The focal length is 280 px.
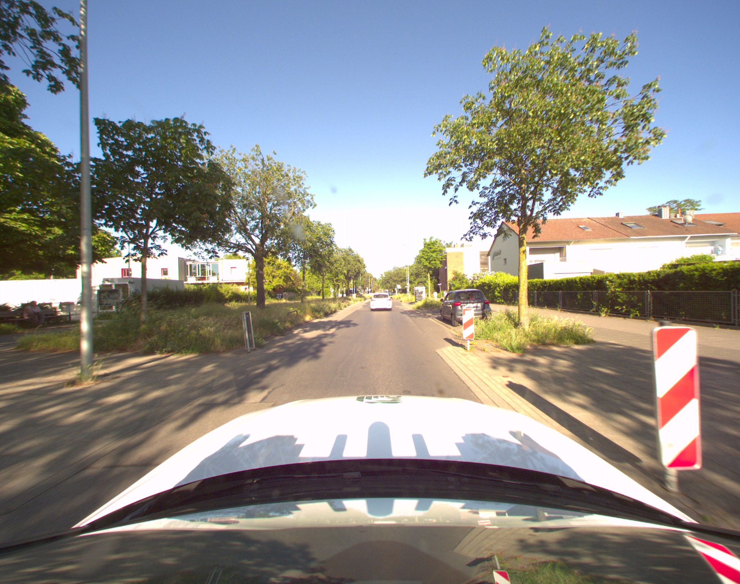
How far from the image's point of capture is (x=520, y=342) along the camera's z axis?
6.60 metres

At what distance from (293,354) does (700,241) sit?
40.9 meters

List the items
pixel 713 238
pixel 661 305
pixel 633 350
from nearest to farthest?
pixel 633 350 → pixel 661 305 → pixel 713 238

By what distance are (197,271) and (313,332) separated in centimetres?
4754

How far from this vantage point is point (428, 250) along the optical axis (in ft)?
83.2

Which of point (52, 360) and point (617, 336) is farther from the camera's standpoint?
point (617, 336)

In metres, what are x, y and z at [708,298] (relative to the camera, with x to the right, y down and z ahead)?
(10.34, 0.25, 8.58)

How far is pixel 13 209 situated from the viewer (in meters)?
12.5

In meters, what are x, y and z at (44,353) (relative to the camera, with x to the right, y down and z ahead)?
(-8.36, 1.57, 7.00)

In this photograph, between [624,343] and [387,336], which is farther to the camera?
[387,336]

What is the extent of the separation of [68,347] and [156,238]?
383 centimetres

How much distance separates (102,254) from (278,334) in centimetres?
1037

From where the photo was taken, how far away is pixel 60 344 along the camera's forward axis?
7540mm

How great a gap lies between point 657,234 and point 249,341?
36346mm

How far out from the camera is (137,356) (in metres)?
6.67

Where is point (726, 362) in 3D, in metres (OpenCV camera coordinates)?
(6.23, 1.25, 4.91)

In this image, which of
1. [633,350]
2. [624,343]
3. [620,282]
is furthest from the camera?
[620,282]

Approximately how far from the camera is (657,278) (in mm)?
10139

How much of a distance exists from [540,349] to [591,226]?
31082mm

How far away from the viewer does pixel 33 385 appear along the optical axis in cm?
460

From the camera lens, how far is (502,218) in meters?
9.86

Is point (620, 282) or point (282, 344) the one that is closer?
point (282, 344)

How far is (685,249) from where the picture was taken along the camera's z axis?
88.2 ft
